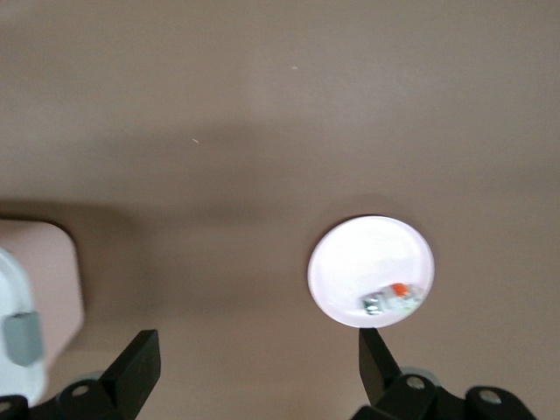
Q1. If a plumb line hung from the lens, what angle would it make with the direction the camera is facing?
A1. approx. 15°

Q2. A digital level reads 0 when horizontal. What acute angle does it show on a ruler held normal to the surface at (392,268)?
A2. approx. 89°

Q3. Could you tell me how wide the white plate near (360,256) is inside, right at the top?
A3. approx. 17.6 cm

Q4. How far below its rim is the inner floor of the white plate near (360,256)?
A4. approx. 1.2 cm

